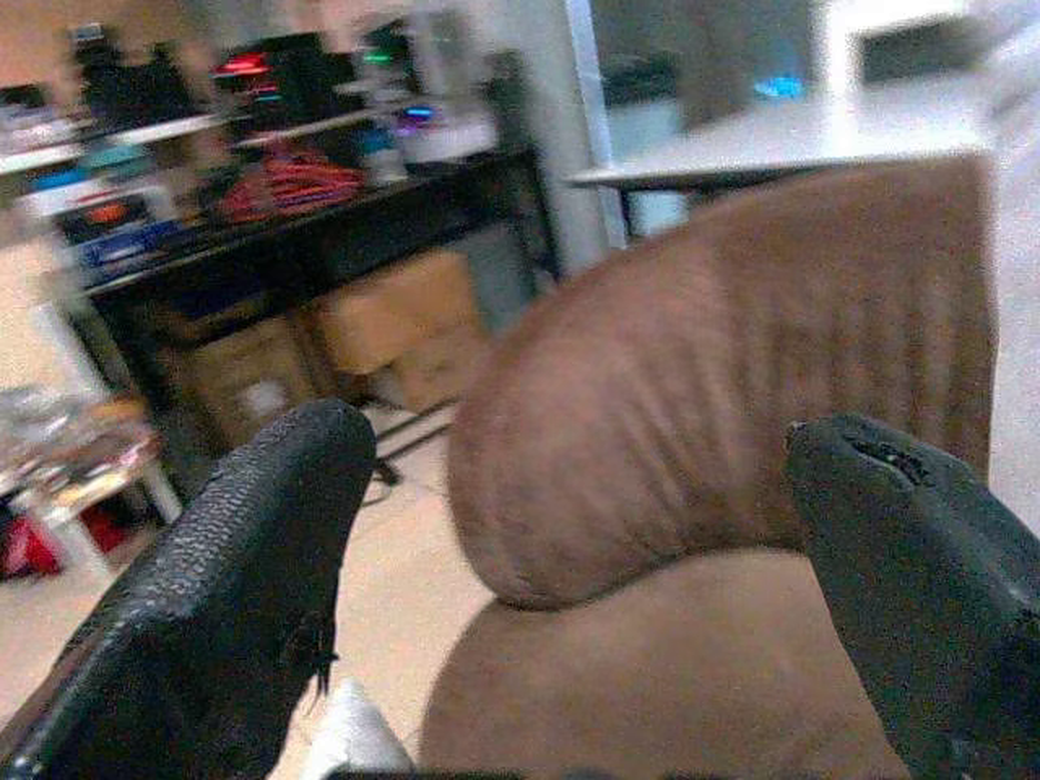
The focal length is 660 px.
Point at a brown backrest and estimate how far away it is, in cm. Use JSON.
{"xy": [619, 434], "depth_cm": 67.7}
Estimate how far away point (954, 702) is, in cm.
6.4
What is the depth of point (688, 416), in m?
0.681
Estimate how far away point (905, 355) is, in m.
0.588
